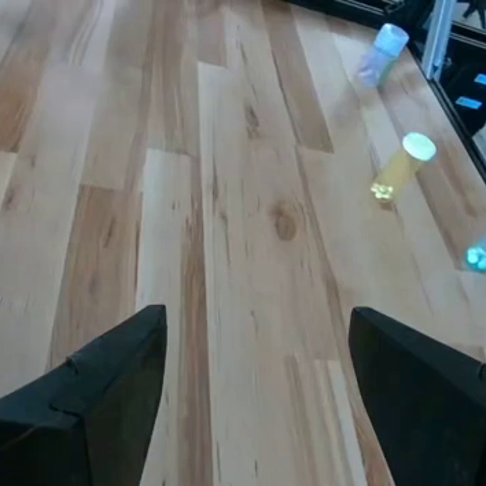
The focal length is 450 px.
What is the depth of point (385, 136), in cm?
47.1
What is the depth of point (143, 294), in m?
0.274
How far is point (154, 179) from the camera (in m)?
0.334
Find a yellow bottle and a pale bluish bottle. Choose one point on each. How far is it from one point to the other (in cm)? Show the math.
Yellow bottle: pixel (413, 155), depth ≈ 35.7 cm
Pale bluish bottle: pixel (393, 39), depth ≈ 49.0 cm
Offset across the image ≈ 16.2 cm
Depth offset = 49.0 − 35.7 = 13.3 cm
Distance = √(offset across the image² + depth offset²) = √(16.2² + 13.3²) = 21.0 cm
